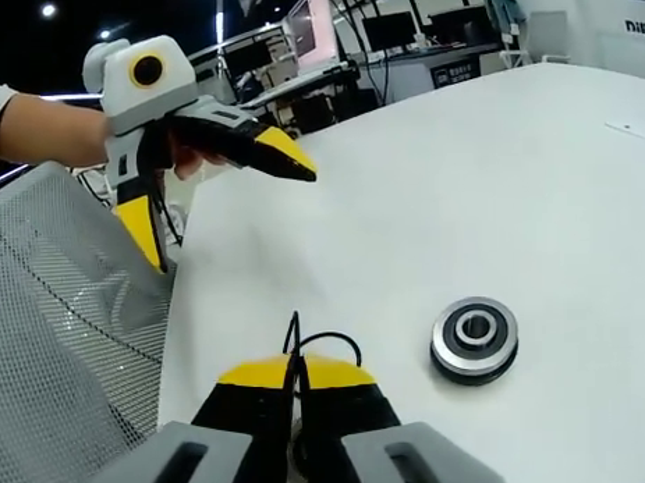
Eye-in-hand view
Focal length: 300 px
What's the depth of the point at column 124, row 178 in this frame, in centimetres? Roughly 15.2cm.
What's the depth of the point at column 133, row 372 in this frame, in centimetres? Roughly 16.8cm.
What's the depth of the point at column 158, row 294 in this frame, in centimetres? Roughly 25.1cm.
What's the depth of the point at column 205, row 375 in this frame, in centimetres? Roughly 16.2cm.
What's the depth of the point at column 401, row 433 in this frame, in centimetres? Roughly 5.7cm.
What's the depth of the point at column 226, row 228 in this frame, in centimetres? Roughly 33.4cm.
